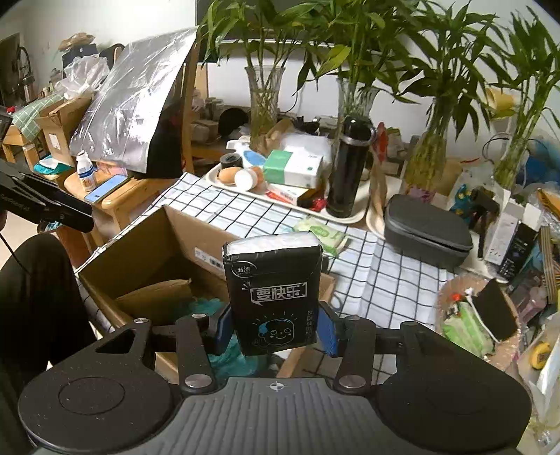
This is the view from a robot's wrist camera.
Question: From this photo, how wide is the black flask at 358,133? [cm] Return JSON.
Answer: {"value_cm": 6}

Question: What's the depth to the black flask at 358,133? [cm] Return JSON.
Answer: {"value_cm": 47}

